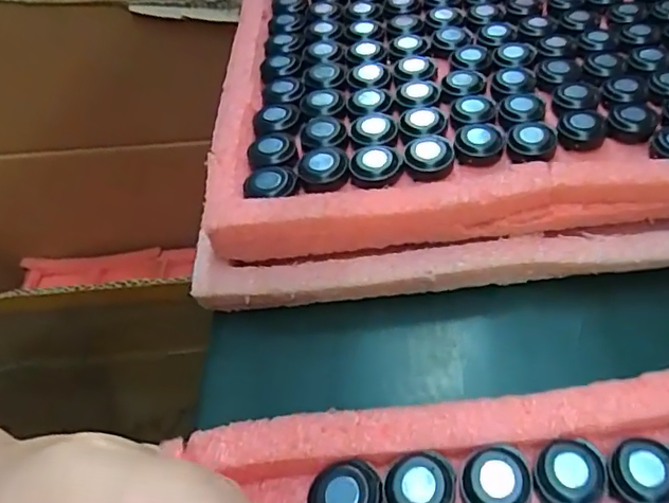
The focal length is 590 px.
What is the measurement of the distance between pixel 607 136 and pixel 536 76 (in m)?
0.070

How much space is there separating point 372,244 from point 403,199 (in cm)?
3.2

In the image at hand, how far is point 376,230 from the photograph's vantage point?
31.9 centimetres

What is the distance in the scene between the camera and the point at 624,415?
0.242 meters

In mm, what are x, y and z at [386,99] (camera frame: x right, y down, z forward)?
(35, -100, 387)

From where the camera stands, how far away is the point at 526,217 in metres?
0.320

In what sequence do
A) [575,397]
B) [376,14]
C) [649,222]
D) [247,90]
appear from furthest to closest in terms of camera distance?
1. [376,14]
2. [247,90]
3. [649,222]
4. [575,397]

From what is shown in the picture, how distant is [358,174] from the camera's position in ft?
1.124

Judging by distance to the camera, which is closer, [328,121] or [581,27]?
[328,121]

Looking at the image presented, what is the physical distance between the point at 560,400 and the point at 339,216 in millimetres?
143

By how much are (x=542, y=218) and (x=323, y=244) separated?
0.123 metres

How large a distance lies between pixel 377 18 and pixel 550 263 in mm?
257

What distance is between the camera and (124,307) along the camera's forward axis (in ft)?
1.445

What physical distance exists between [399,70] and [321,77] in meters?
0.054

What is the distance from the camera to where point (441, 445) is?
0.251 meters

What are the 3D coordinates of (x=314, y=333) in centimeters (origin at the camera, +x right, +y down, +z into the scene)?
(-1.0, 4.7, 34.9)

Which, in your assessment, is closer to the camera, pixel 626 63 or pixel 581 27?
pixel 626 63

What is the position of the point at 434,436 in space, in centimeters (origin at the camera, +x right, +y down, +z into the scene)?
(4.3, 7.9, 25.2)

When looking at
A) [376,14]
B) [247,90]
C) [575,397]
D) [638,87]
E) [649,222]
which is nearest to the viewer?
[575,397]

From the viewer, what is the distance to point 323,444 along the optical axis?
10.17 inches

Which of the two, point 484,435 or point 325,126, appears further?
point 325,126

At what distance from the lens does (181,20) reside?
75.8 cm

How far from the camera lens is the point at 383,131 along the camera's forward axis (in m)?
0.364
